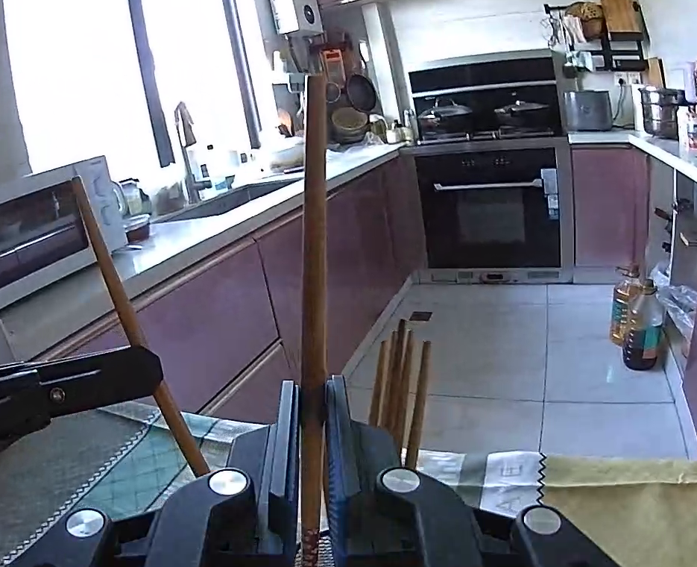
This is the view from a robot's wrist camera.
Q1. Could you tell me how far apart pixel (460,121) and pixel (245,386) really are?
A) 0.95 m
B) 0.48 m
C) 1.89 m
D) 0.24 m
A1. C

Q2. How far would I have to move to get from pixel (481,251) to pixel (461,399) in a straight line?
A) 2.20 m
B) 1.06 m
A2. B

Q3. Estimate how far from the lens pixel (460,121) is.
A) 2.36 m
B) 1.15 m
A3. A

